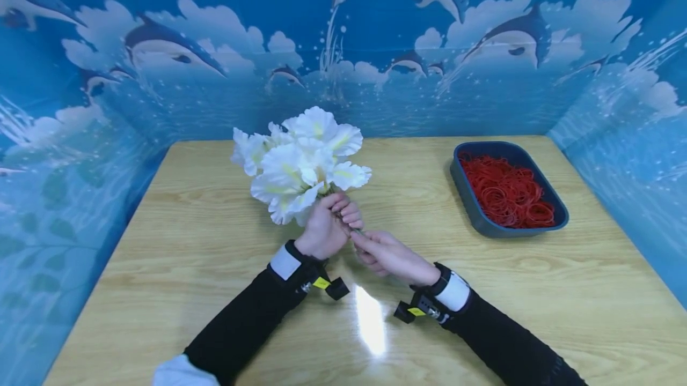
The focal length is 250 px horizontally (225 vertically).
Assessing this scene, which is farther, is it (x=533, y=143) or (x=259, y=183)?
(x=533, y=143)

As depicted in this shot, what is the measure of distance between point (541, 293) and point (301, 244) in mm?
422

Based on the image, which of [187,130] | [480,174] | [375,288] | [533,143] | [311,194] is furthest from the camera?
[533,143]

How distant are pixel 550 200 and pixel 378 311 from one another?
1.334 ft

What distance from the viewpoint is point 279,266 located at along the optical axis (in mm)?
335

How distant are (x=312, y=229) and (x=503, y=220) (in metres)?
0.39

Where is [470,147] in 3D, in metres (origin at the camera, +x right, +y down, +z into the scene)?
(0.294, -0.119, 0.595)

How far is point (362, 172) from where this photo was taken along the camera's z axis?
15.79 inches

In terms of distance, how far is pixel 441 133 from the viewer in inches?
26.44

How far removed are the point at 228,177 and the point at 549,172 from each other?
784 mm

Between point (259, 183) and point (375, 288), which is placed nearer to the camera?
point (259, 183)

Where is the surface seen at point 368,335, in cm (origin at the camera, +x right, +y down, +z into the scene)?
(3.8, 24.6, 39.8)

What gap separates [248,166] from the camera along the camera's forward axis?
346mm

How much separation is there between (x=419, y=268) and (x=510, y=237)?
0.27 metres

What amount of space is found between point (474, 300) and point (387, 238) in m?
0.14

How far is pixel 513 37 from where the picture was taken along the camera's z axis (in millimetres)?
431

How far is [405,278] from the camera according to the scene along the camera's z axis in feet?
1.15

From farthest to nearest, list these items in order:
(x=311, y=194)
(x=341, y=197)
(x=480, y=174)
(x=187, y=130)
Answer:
1. (x=187, y=130)
2. (x=480, y=174)
3. (x=341, y=197)
4. (x=311, y=194)

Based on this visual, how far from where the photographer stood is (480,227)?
501 mm

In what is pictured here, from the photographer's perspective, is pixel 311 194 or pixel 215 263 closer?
pixel 311 194

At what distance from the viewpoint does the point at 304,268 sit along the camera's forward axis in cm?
34.1

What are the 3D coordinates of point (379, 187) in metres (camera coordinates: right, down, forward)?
(0.079, -0.013, 0.573)

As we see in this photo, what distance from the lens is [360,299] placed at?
428 mm
